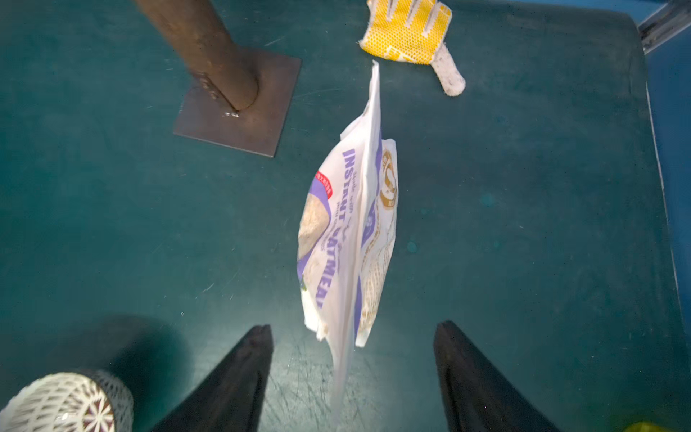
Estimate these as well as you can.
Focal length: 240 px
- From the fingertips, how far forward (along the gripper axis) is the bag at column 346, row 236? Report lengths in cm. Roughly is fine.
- Approx. 6 cm.
